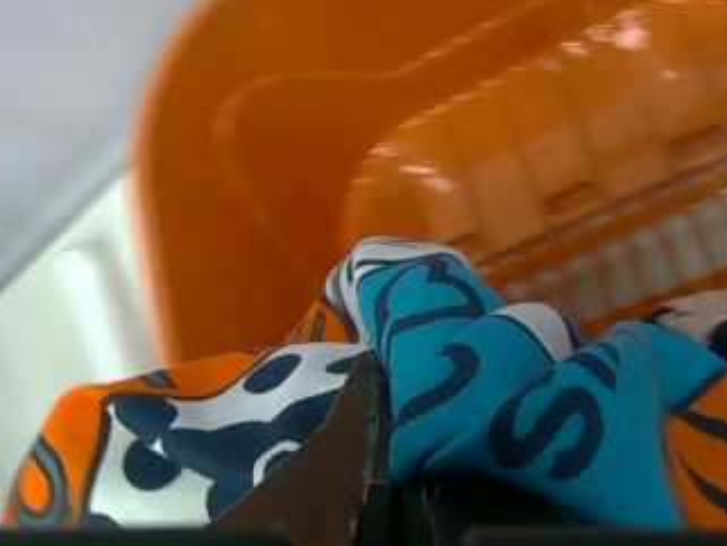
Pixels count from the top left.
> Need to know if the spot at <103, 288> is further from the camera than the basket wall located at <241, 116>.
yes
